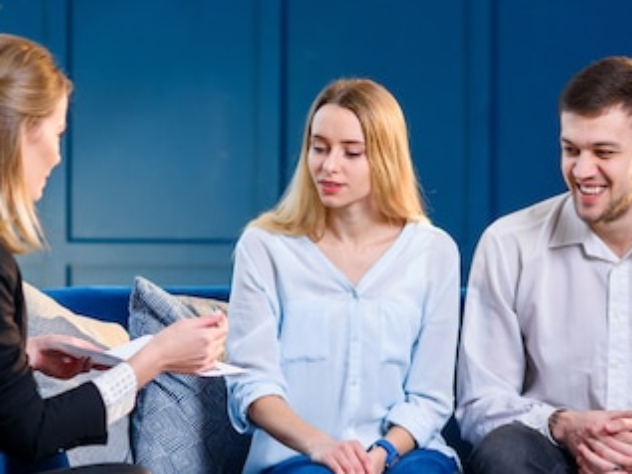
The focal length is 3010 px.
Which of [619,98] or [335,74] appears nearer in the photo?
[619,98]

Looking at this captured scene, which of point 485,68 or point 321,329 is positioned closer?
point 321,329

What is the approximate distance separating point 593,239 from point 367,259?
0.42 metres

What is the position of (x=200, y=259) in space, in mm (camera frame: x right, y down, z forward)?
(-340, 67, 8852)

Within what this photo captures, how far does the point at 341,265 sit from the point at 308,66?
11.1 ft

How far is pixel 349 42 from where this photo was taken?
8.89 meters

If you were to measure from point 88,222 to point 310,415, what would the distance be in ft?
11.5

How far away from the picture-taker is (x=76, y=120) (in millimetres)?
8823

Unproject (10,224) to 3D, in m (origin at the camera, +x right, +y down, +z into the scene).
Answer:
(-0.40, -0.02, 3.98)

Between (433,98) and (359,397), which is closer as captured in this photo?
(359,397)

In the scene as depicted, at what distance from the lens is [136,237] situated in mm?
8846

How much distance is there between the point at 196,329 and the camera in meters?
4.33

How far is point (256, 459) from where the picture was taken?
5316mm

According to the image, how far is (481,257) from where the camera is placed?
5.59m

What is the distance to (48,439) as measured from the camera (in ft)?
13.0

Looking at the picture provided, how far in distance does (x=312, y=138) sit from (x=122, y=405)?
146cm

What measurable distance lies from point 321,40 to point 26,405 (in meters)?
5.07

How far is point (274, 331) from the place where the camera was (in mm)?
5435

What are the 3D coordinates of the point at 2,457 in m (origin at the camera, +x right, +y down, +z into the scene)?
(-0.55, 0.38, 5.25)

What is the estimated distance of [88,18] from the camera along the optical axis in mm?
8820

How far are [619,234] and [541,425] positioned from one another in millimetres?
453
